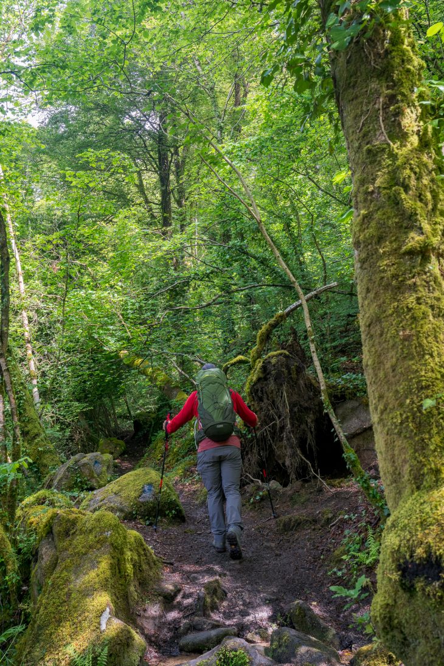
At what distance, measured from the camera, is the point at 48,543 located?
13.0 ft

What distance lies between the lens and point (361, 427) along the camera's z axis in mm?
7129

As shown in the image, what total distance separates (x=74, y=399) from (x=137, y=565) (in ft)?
38.0

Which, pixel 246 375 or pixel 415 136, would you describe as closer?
pixel 415 136

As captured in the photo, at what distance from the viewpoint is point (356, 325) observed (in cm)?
963

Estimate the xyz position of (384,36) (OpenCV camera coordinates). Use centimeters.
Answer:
(86, -156, 222)

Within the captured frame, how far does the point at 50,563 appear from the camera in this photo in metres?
3.74

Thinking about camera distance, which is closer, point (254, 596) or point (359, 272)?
point (359, 272)

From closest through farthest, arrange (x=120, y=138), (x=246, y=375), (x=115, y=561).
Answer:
(x=115, y=561) < (x=246, y=375) < (x=120, y=138)

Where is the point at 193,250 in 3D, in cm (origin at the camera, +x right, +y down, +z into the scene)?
(-111, -317, 1627)

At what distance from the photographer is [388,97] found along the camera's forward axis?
2166mm

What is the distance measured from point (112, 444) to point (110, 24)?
13903 mm

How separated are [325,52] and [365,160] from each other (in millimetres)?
1174

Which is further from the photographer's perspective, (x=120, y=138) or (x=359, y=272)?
(x=120, y=138)

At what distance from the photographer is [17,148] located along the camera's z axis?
33.6ft

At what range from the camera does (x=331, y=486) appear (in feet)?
21.4

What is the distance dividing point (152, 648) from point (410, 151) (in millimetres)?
3842

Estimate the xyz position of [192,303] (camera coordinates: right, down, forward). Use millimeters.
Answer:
(-854, -845, 12203)

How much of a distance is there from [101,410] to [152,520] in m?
14.6

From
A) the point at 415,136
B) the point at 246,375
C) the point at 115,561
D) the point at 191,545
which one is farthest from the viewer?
the point at 246,375

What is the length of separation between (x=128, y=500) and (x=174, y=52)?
24.3 feet

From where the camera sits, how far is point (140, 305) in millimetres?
11172

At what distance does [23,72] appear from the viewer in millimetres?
8805
